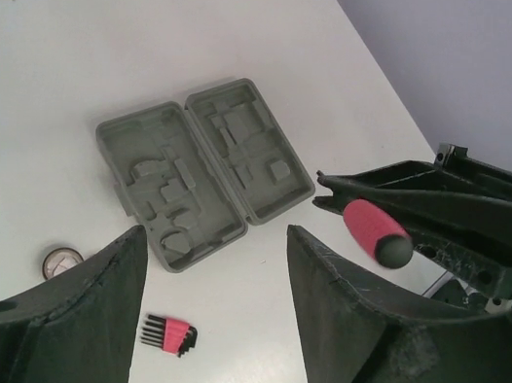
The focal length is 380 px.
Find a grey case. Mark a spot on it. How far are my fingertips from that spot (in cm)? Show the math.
Where the fingertips would meet: at (216, 235), depth ≈ 14.9 cm
Grey case: at (211, 167), depth ≈ 50.0 cm
Ahead = object depth − fingertip depth = 50.0 − 14.9 = 35.1 cm
Right of the fingertips ≈ -1.1 cm
Down from the fingertips ≈ -4.6 cm
Straight-line distance = √(ahead² + right² + down²) = √(35.1² + (-1.1)² + (-4.6)²) = 35.4 cm
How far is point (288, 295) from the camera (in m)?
0.503
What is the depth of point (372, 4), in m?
0.758
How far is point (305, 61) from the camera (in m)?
0.667
